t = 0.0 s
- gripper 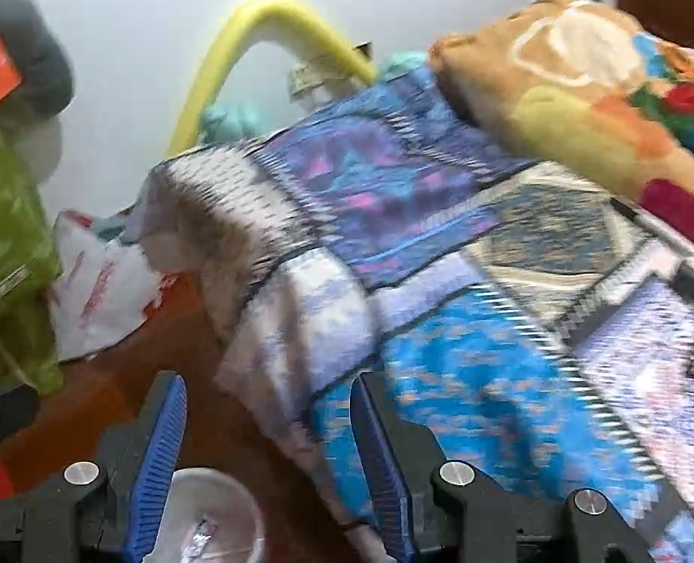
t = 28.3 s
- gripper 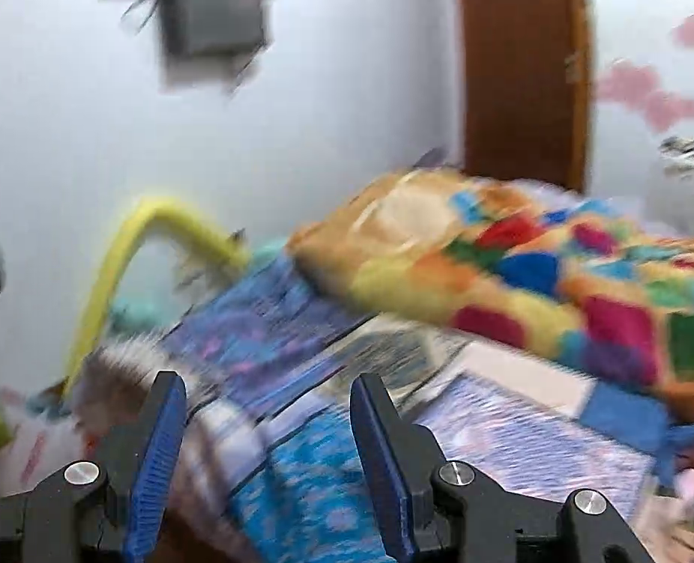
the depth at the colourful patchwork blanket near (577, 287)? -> 758mm.
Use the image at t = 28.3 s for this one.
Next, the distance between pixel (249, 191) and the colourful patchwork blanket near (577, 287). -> 1266mm.
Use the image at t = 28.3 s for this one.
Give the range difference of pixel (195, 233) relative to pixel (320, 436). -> 893mm.
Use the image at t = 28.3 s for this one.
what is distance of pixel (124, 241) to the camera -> 1247mm.
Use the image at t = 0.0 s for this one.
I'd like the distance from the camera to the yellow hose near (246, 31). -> 1021mm.
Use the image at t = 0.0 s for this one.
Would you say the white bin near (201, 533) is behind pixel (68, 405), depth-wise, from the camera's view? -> No.
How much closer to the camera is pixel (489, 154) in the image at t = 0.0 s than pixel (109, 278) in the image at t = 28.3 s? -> 669mm.
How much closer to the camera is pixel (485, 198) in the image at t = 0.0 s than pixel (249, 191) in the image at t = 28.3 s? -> 1186mm.
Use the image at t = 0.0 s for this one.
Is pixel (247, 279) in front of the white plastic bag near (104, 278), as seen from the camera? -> Yes.
